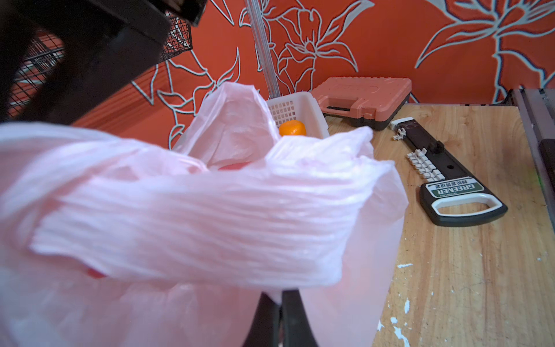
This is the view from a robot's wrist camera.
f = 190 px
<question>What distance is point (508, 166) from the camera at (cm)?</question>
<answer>32.8 cm</answer>
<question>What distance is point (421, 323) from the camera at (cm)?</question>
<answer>21.8 cm</answer>
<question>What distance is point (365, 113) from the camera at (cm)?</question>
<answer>48.2 cm</answer>
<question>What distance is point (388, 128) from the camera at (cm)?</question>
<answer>48.0 cm</answer>
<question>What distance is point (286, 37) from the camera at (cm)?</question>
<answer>70.4 cm</answer>
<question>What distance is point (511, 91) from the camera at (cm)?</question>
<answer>48.4 cm</answer>
